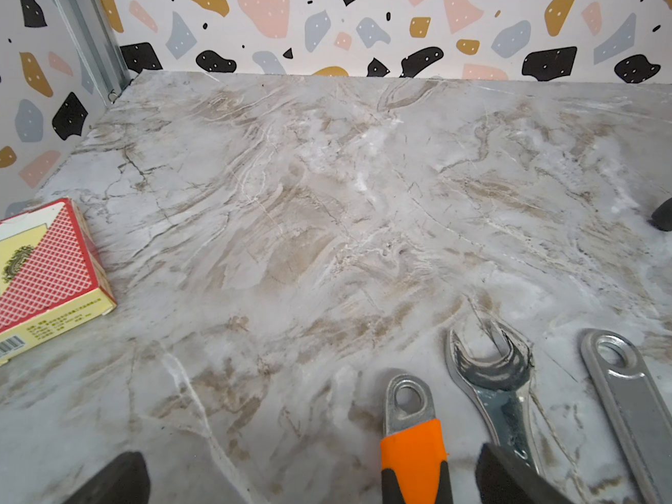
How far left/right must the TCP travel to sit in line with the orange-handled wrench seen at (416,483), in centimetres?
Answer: 4.1 centimetres right
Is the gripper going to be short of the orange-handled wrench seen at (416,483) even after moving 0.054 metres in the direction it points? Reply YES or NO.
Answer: NO
